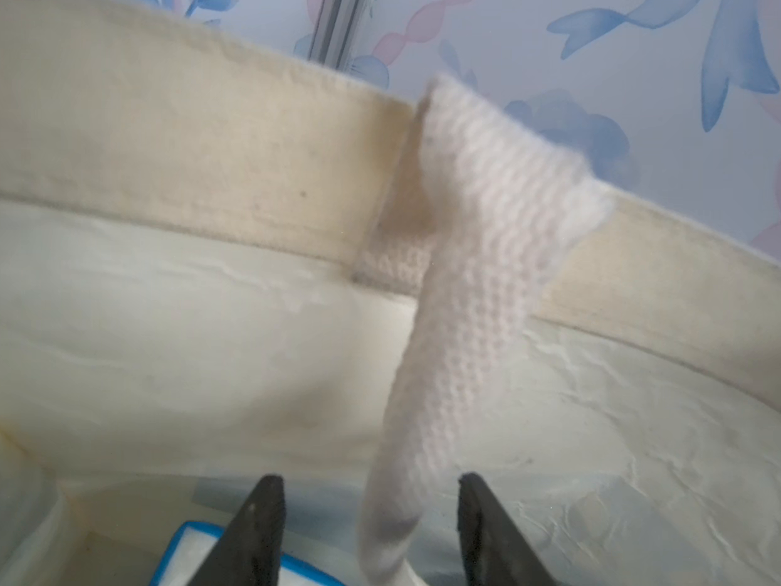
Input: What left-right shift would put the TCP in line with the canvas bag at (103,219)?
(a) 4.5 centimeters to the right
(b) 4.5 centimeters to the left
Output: (b) 4.5 centimeters to the left
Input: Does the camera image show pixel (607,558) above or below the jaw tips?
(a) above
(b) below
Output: (b) below
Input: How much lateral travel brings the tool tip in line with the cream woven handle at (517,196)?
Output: 1.9 centimeters to the right
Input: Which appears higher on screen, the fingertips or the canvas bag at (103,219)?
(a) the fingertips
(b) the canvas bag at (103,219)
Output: (b) the canvas bag at (103,219)
